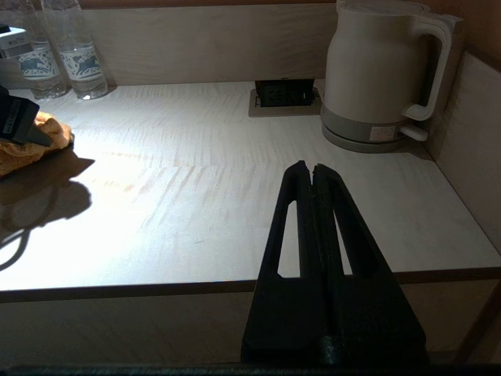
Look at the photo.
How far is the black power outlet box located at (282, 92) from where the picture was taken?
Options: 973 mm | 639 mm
639 mm
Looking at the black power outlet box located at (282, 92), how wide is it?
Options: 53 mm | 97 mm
53 mm
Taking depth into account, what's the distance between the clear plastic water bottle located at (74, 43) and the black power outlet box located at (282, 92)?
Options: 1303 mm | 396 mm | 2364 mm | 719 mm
396 mm
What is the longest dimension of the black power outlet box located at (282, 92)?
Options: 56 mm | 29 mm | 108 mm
108 mm
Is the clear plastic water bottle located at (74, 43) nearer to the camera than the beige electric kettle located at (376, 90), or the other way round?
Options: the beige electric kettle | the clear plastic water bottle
the beige electric kettle
